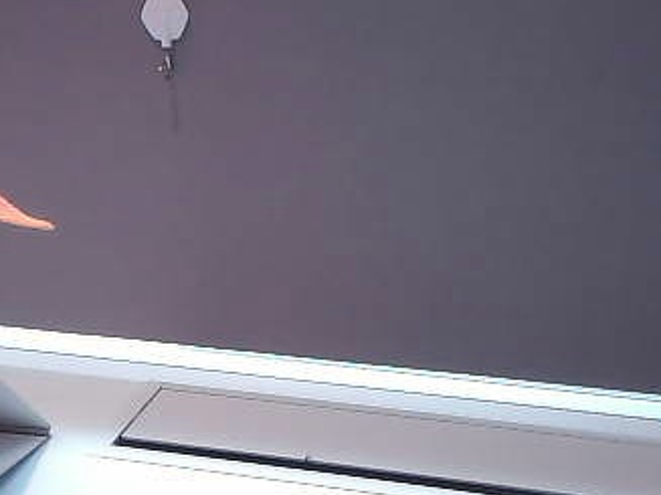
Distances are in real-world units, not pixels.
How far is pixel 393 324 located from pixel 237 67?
20.1 cm

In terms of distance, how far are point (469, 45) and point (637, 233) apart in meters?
0.158

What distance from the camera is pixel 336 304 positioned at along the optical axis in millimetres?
637

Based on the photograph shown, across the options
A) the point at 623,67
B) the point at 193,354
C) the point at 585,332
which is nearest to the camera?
the point at 623,67

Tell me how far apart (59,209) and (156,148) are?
0.088 metres

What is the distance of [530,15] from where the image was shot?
22.48 inches

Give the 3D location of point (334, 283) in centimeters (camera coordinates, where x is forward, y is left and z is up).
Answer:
(63.4, -0.3, -2.5)

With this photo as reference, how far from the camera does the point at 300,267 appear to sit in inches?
24.99

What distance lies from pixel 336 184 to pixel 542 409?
0.208m

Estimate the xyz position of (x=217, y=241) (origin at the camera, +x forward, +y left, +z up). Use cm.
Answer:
(63.8, 7.9, 0.4)

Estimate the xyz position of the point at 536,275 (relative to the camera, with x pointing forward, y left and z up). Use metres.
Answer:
(0.612, -0.134, -0.019)

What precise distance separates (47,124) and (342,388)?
0.277 metres

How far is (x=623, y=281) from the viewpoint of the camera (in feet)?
1.984

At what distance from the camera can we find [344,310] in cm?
63.8

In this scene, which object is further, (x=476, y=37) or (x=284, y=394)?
(x=284, y=394)

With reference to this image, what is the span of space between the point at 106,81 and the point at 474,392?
0.330 meters

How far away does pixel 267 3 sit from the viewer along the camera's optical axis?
23.32 inches

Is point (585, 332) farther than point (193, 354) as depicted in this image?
No

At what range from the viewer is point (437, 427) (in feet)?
1.968

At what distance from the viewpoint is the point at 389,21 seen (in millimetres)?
584

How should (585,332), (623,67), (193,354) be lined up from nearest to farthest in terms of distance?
(623,67), (585,332), (193,354)

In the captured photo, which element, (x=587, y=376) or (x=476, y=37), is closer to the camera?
(x=476, y=37)

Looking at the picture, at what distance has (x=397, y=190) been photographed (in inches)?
24.03
